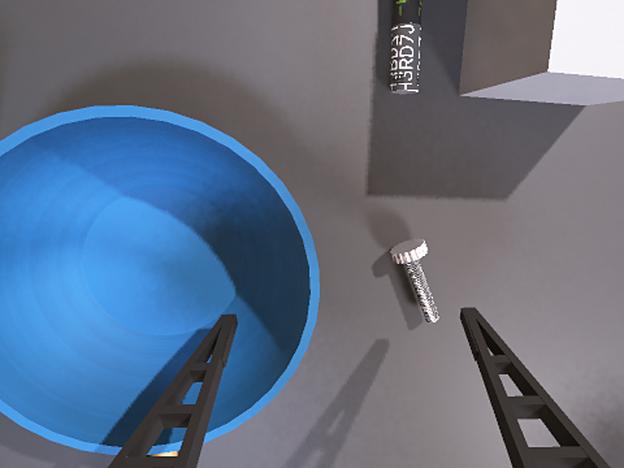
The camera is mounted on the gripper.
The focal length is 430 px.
For the log: distance between the spot at pixel (187, 9) and the bolt near (411, 256)?
=> about 119 mm
For the log: distance between the bowl near (120, 273) and the cube near (596, 48)?
=> about 170 mm
For the log: distance between the battery near (406, 46) and the spot at pixel (174, 238)?
=> about 109 mm
For the log: distance between the spot at pixel (373, 401) and the spot at pixel (466, 124)?
=> about 125 mm
